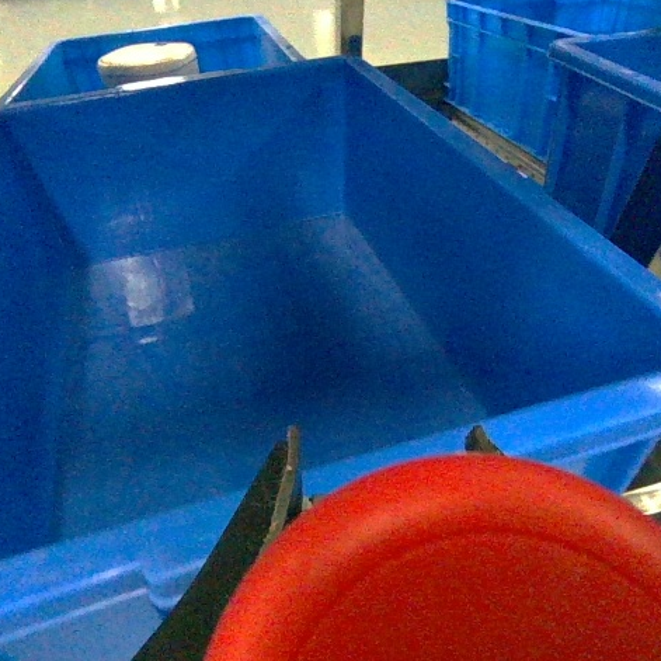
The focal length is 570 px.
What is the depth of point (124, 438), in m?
0.419
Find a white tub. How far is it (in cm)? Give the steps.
Position in the image: (145, 59)
Endpoints: (99, 69), (197, 54)
Span in pixels = √((197 − 99)² + (69 − 54)²) = 99 px
Real span ≈ 14.1 cm
Depth = focal length × real span / span in pixels = 570 × 14.1 / 99 = 81.2 cm
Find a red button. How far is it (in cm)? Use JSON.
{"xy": [473, 570], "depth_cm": 6.6}
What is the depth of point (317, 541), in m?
0.063
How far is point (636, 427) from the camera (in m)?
0.193
